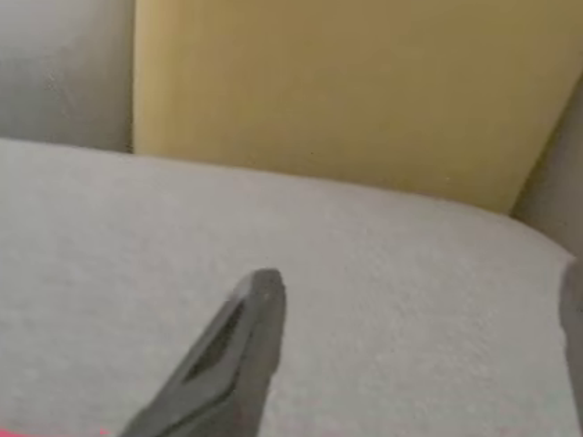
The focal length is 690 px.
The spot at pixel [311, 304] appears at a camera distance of 311 mm.
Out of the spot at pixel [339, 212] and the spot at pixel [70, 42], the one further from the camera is the spot at pixel [70, 42].
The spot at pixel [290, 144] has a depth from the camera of 479 mm.
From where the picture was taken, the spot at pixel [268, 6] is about 417 mm away.
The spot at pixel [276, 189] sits 395 mm from the camera.
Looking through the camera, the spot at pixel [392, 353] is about 298 mm away.
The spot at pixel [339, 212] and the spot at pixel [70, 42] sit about 269 mm from each other.
